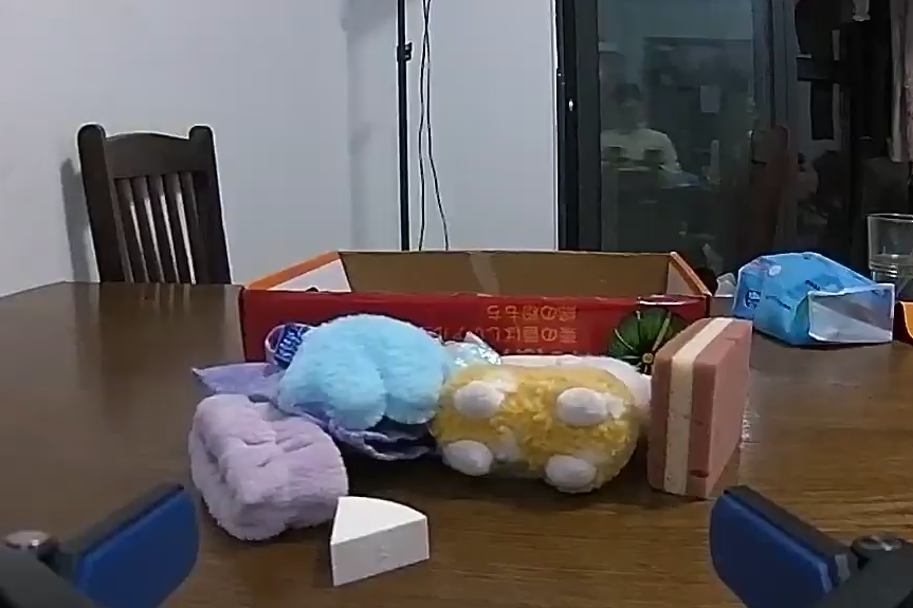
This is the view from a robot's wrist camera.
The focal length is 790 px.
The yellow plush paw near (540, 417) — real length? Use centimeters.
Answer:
9.9 cm
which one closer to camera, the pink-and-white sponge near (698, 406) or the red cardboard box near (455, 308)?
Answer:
the pink-and-white sponge
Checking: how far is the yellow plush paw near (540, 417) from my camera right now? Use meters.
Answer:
0.360 m
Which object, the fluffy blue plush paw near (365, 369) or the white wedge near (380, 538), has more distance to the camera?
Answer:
the fluffy blue plush paw
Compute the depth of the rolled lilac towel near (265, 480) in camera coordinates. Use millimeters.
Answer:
316 mm
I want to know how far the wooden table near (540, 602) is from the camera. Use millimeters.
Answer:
276 mm
